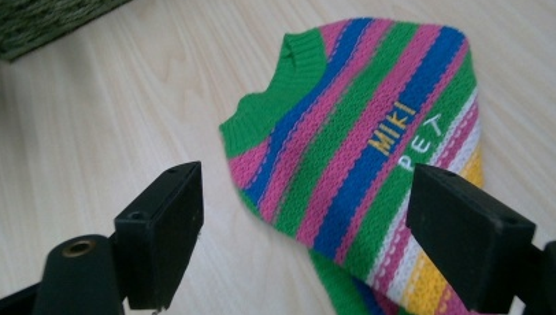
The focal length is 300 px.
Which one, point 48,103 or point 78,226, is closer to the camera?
point 78,226

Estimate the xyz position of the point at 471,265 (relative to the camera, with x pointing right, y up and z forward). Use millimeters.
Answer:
(46, -25, 70)

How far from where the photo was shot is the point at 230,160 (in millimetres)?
196

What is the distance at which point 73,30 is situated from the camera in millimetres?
281

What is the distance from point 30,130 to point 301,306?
26.1cm

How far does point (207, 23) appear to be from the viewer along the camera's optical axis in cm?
25.4

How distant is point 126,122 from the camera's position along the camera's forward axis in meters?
0.235

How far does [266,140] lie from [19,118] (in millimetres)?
231

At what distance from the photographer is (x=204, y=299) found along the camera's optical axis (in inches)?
7.14

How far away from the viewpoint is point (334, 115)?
6.92 inches

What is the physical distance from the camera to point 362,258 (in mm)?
150

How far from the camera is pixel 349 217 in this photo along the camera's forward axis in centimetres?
16.2

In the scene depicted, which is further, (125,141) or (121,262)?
(125,141)

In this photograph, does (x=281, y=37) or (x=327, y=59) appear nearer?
(x=327, y=59)

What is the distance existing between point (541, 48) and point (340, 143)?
0.151m

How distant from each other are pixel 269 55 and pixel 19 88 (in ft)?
0.762

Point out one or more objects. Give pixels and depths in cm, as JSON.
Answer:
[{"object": "ribbed knit sweater", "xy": [370, 130], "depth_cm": 17.6}]

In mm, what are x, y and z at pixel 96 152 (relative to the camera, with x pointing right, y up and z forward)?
(-142, 4, 231)
